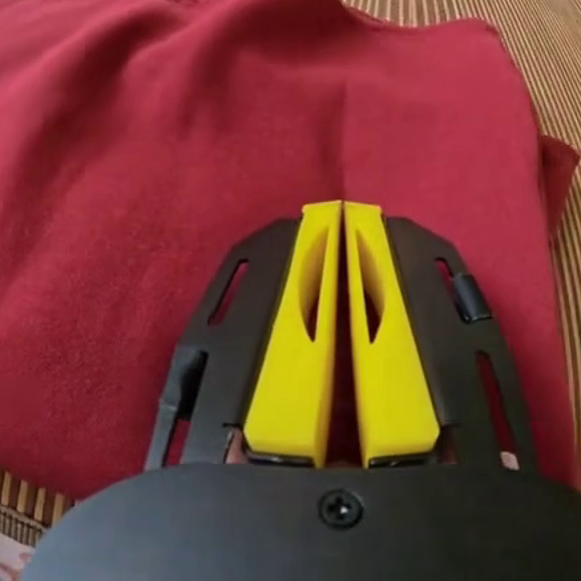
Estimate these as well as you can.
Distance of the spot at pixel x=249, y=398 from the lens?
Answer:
7.2cm.
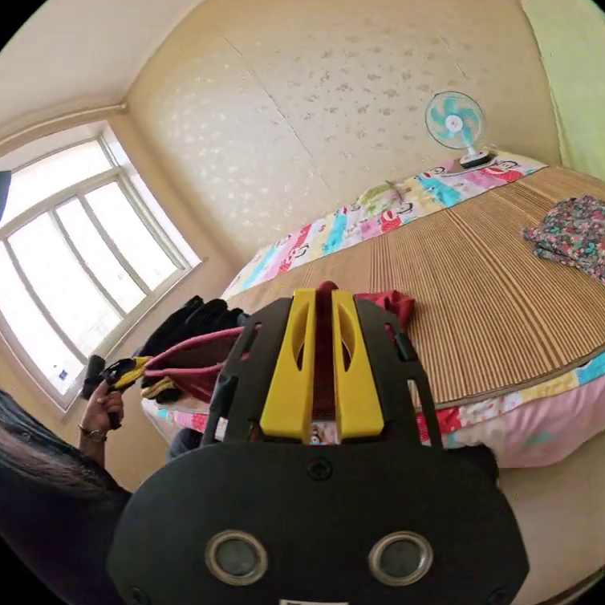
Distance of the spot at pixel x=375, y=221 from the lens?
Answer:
116.0cm.
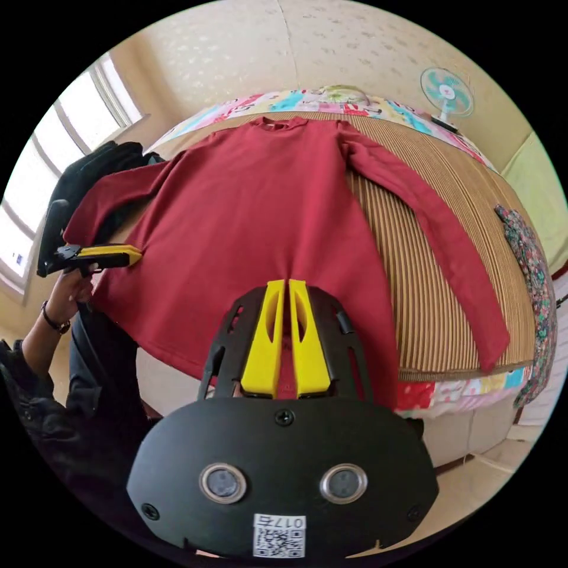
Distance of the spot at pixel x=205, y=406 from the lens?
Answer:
4.5cm.
